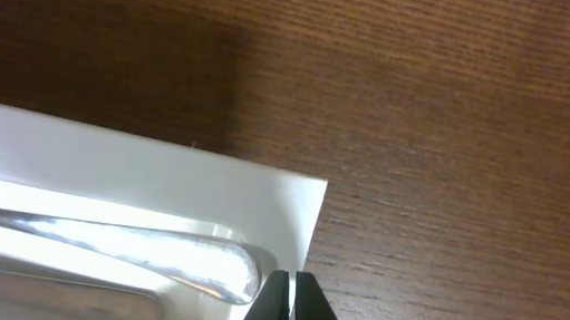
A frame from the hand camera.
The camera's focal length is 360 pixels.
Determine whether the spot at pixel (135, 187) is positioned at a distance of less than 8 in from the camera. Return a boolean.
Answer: true
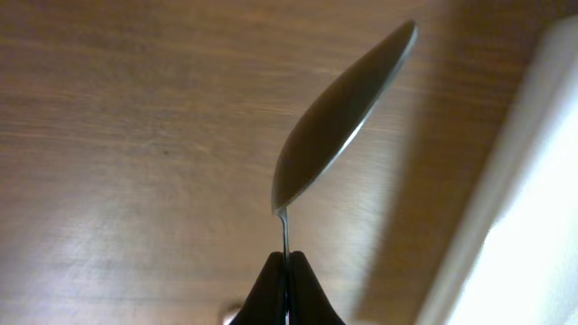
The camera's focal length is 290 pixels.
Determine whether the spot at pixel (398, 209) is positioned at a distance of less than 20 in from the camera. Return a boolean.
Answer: true
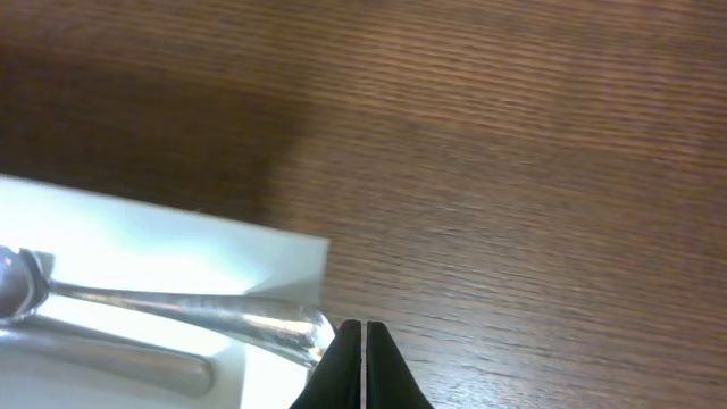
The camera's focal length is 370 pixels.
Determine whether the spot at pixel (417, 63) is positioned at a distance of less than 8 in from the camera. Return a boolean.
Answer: true
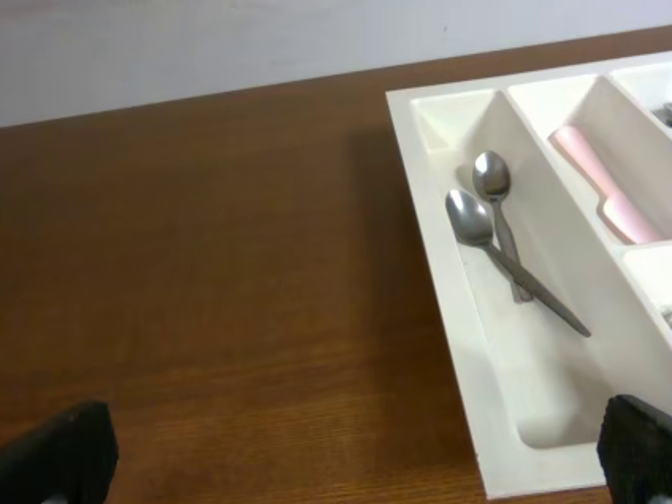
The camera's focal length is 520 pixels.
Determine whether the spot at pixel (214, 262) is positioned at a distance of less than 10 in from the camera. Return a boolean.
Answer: false
